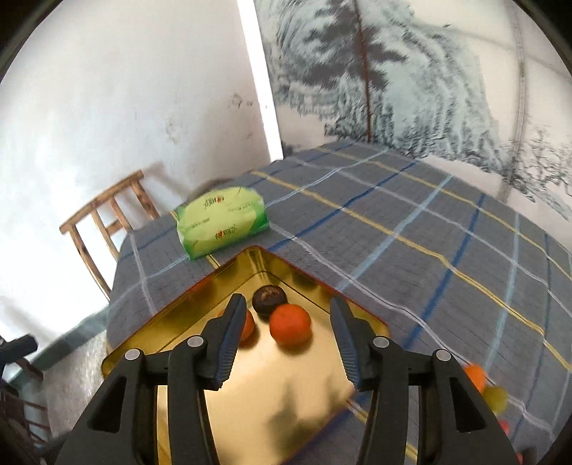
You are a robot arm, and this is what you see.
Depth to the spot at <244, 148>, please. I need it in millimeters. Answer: 1019mm.
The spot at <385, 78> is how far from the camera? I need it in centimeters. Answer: 48.2cm.
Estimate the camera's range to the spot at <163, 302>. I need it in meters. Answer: 0.248m.
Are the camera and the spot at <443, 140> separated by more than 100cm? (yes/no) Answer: No.
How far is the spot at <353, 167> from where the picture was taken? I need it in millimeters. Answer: 483mm.
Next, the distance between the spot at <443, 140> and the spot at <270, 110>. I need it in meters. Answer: 0.783m.
